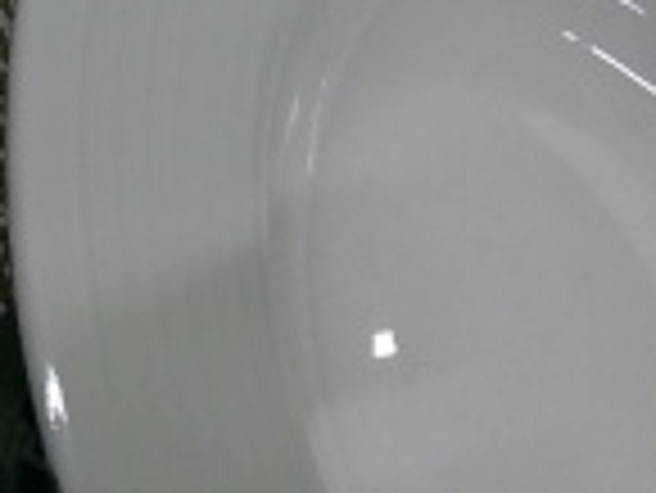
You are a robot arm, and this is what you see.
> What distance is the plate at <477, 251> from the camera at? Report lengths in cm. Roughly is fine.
15 centimeters
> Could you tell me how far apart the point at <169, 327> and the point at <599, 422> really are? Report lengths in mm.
106 millimeters
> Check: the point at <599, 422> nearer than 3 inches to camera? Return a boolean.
False
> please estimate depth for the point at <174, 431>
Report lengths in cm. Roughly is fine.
7 centimeters
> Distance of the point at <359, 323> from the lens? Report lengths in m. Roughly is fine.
0.12 meters
